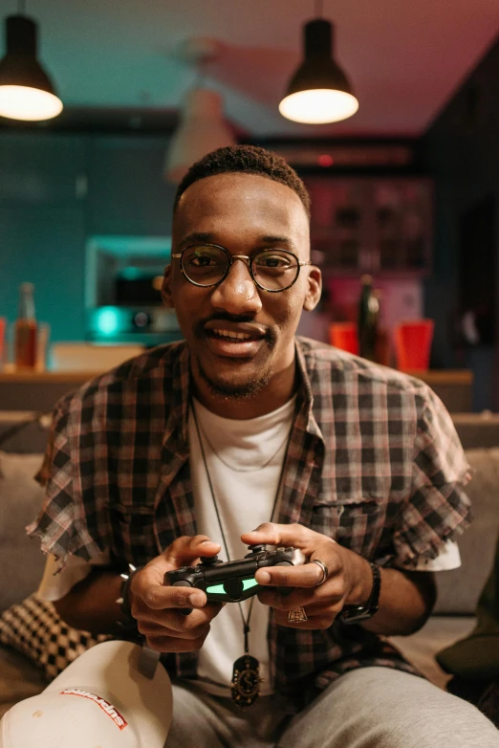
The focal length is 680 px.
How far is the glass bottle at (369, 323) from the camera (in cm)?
244.5
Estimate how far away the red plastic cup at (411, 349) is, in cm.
268.2
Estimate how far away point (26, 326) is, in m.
2.713
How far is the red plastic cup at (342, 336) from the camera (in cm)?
263.1
